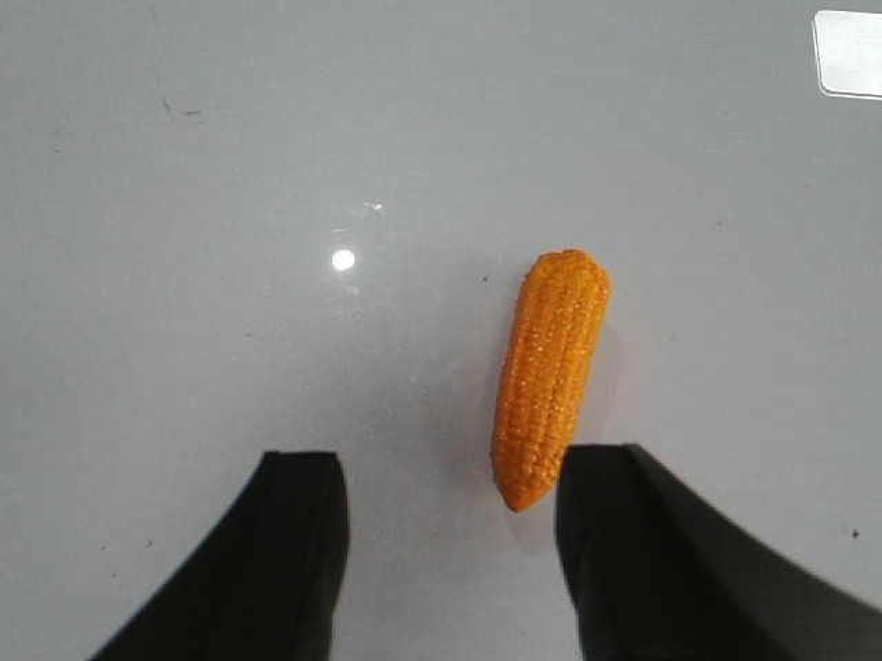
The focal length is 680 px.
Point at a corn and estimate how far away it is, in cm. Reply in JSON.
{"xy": [565, 289], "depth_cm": 34.3}
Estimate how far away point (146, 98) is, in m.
0.472
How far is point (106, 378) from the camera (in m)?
0.380
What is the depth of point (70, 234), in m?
0.424
